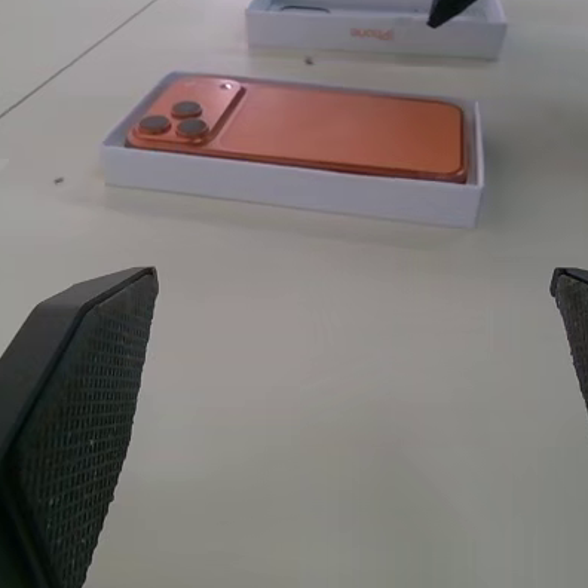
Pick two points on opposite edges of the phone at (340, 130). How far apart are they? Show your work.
True size ~ 15.7 cm
Edge pixels: (145, 108), (464, 144)
Apparent size = sqrt((464 - 145)**2 + (144 - 108)**2) = 321 px
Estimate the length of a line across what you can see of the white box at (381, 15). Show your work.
True size ~ 18.5 cm
Edge pixels: (247, 8), (505, 22)
Apparent size = sqrt((505 - 247)**2 + (22 - 8)**2) = 258 px
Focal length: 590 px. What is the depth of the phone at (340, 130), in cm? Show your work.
Distance from the camera = focal length * true size / apparent size = 590 * 15.7 / 321 = 28.9 cm
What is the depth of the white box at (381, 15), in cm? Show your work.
Distance from the camera = focal length * true size / apparent size = 590 * 18.5 / 258 = 42.3 cm
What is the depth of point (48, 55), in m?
0.407
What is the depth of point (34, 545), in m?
0.060
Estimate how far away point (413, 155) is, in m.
0.261
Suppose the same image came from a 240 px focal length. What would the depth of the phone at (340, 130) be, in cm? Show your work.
Distance from the camera = focal length * true size / apparent size = 240 * 15.7 / 321 = 11.7 cm
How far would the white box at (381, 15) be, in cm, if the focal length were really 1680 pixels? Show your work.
Distance from the camera = focal length * true size / apparent size = 1680 * 18.5 / 258 = 120.5 cm
